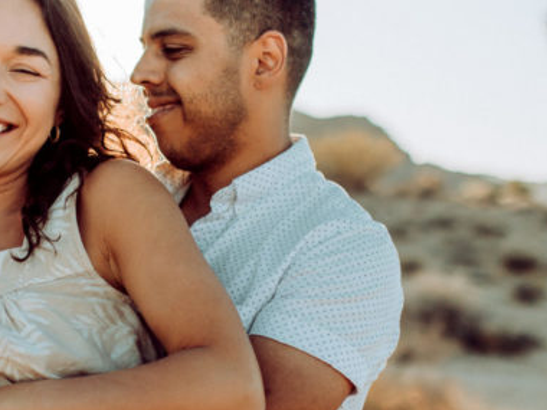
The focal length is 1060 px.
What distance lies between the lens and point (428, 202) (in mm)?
38616

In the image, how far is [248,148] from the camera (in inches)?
99.8

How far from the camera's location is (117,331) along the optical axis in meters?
2.07

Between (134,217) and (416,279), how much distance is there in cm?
2180

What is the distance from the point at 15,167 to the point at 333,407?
818 mm

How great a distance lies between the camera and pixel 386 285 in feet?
7.13

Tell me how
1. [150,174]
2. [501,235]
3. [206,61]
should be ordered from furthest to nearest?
1. [501,235]
2. [206,61]
3. [150,174]

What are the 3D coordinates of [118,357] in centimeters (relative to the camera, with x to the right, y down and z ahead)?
(-30, 30, 206)

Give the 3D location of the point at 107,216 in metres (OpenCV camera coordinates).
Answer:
(-0.32, 0.02, 2.04)

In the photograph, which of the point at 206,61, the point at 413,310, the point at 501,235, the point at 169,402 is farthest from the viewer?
the point at 501,235

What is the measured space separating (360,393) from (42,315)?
665 mm

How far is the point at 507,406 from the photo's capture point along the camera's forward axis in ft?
50.2

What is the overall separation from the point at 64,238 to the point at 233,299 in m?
0.42

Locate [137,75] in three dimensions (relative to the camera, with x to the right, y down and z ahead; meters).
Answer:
(-0.34, -0.32, 2.60)

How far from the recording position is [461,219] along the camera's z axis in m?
35.7

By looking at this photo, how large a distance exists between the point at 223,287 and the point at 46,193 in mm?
406

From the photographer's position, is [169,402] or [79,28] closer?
[169,402]

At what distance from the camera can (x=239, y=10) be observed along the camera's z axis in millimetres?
2554

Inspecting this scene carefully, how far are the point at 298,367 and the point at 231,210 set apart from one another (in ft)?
1.69

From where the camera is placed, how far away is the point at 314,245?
7.19 ft

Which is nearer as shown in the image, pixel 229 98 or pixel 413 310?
pixel 229 98

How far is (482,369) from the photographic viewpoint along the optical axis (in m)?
18.6

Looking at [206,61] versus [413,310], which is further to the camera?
[413,310]
